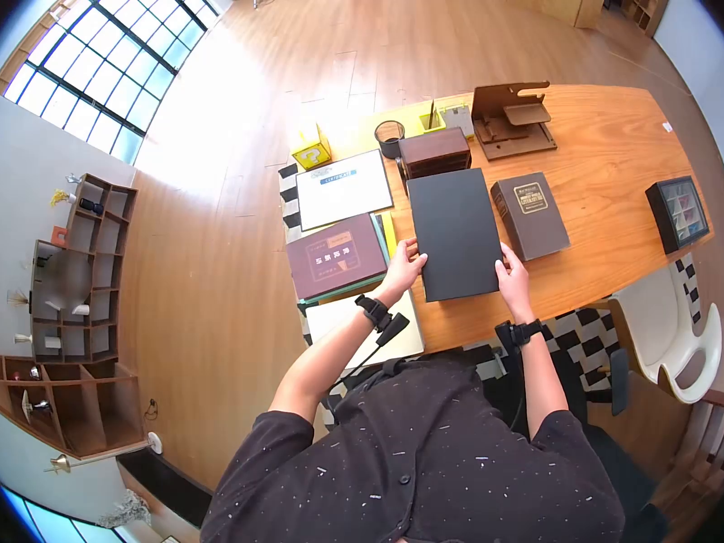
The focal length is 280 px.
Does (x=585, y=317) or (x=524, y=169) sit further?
(x=585, y=317)

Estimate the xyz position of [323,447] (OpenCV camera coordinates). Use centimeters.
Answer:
(-4.6, 20.8, 27.8)

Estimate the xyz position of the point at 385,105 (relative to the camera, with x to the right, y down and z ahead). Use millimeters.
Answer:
(155, -1127, 1647)

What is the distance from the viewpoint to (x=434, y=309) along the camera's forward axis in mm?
717

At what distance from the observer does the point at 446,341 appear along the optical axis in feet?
2.373

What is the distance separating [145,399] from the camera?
5.606 feet

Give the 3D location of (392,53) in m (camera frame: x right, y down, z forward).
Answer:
(0.232, -1.703, 1.675)

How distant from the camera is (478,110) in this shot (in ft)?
2.236

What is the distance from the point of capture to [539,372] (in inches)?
14.76

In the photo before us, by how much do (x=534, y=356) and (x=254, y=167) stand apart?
6.570 feet

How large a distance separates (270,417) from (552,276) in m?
0.741

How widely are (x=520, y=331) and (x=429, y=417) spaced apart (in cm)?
24.3

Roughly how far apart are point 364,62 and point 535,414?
2372 mm

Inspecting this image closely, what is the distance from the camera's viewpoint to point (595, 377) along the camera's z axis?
1113 mm

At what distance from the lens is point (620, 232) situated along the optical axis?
57.6cm

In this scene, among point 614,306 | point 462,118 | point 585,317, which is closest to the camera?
point 462,118

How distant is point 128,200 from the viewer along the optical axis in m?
2.214

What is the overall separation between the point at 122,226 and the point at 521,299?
340.0cm

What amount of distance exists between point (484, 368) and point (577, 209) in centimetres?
91.8

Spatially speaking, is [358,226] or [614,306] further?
[614,306]

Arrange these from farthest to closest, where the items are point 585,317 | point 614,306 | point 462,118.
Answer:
point 585,317 > point 614,306 > point 462,118

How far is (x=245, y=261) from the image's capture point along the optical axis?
67.83 inches
